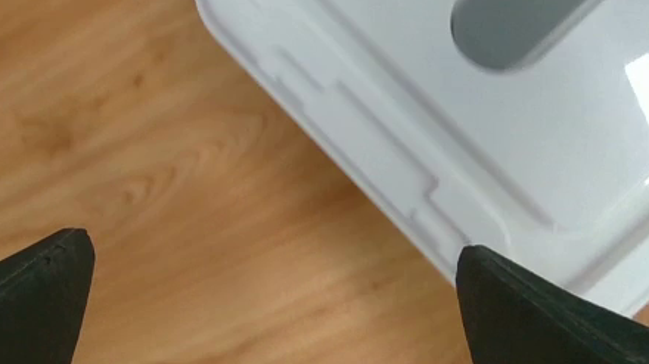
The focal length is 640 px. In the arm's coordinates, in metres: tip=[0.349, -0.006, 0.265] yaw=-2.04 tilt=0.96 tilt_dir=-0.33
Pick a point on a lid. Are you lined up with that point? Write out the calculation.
Lid: at (552, 2)
Where the gripper would land if lowered vertically: (355, 231)
Gap right in the image ≈ 0.084 m
Gap up in the image ≈ 0.090 m
Image right, in the arm's axes = (cos(yaw), sin(yaw)) = (cos(-2.04), sin(-2.04)) = (-0.452, -0.892)
Image up, in the arm's axes = (-sin(yaw), cos(yaw)) = (0.892, -0.452)
Move = gap right × image right + gap up × image up = 0.084 × (-0.452, -0.892) + 0.090 × (0.892, -0.452) = (0.042, -0.116) m
New position = tip + move = (0.349, -0.006) + (0.042, -0.116) = (0.391, -0.122) m
Distance to move = √(0.042² + (-0.116)²) = 0.123 m
Lined up (within 0.02 m)? 0.123 ≥ 0.02, so no
